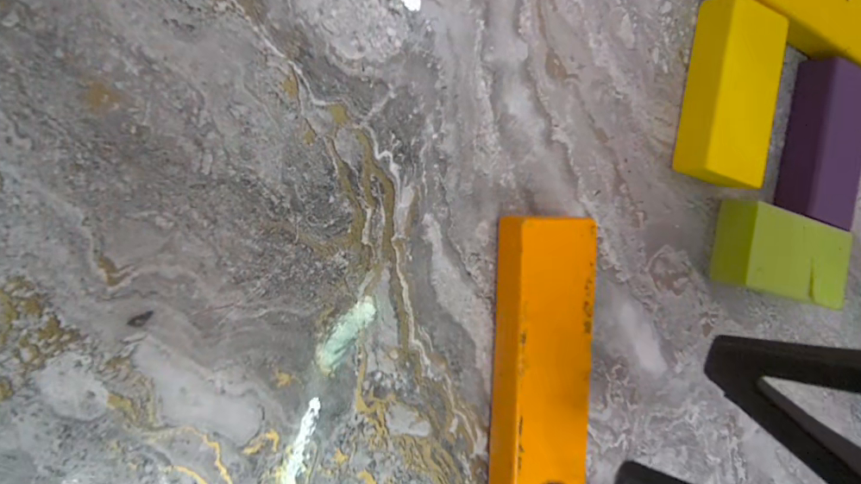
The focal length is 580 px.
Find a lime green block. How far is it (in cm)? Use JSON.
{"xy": [778, 255], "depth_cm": 21.6}
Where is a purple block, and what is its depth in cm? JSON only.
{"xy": [824, 143], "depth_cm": 22.6}
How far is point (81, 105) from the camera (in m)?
0.137
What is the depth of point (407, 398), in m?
0.174
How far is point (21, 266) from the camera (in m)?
0.134
